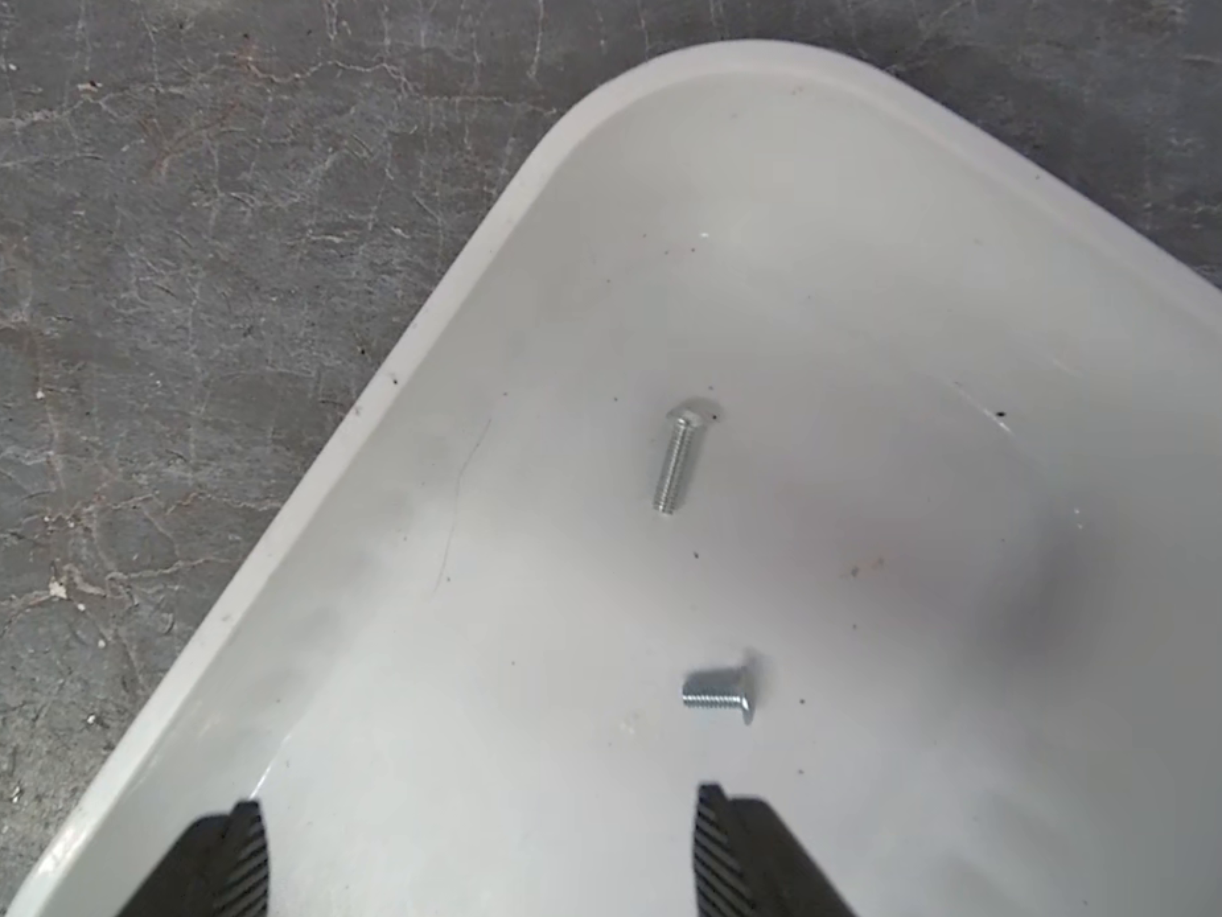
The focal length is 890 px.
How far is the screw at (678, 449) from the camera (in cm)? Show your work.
Real size ~ 2.5 cm
Endpoints: (659, 511), (692, 405)
Size in the image = sqrt((692 - 659)**2 + (511 - 405)**2) = 111 px
Distance from the camera = focal length * real size / size in the image = 890 * 2.5 / 111 = 20.0 cm
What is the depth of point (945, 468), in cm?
21.0
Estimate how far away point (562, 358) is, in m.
0.22
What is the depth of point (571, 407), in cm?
21.9
